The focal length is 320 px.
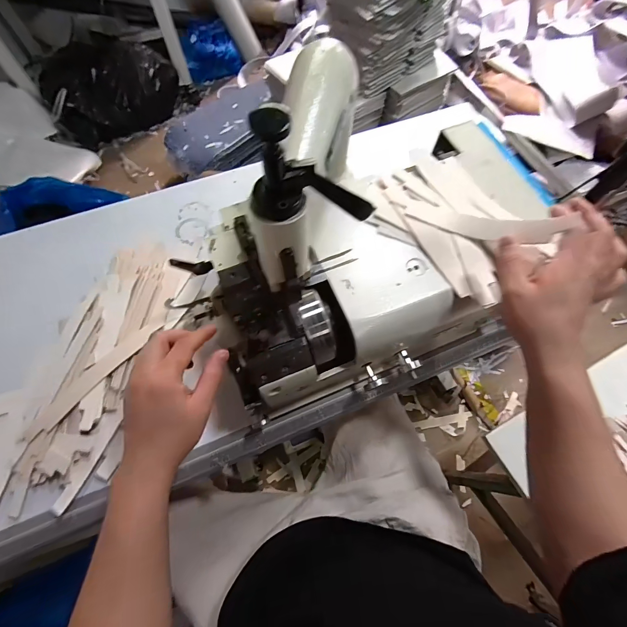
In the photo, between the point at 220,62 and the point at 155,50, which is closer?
the point at 155,50

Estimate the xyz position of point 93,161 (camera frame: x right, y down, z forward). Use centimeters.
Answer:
(-101.6, -70.0, 148.0)

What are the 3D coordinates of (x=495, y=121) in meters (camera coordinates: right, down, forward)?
(0.854, -0.901, 1.502)

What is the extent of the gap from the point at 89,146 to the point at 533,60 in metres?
2.179

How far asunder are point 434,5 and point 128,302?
3.965 feet

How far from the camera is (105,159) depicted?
1.560m

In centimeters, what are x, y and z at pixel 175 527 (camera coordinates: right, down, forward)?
(-23.7, 36.7, 55.0)

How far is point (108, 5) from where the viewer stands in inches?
63.11

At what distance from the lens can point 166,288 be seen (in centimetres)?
52.5

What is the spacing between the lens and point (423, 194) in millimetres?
439

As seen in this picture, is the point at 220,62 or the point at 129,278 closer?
the point at 129,278

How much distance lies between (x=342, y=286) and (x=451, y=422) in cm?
97.7

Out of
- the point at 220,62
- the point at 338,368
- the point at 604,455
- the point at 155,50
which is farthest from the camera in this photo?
the point at 220,62

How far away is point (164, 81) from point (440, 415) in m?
2.013

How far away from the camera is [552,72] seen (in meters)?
1.509

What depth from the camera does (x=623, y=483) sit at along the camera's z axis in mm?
298

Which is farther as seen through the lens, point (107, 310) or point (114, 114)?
point (114, 114)

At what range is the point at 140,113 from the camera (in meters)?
1.625

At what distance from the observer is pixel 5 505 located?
0.416m

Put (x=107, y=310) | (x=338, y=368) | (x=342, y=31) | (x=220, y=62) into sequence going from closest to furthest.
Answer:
(x=338, y=368) < (x=107, y=310) < (x=342, y=31) < (x=220, y=62)

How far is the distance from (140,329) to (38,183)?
117.7 cm

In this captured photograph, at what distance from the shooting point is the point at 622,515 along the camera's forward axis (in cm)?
28.7

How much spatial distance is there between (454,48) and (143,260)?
1853 millimetres
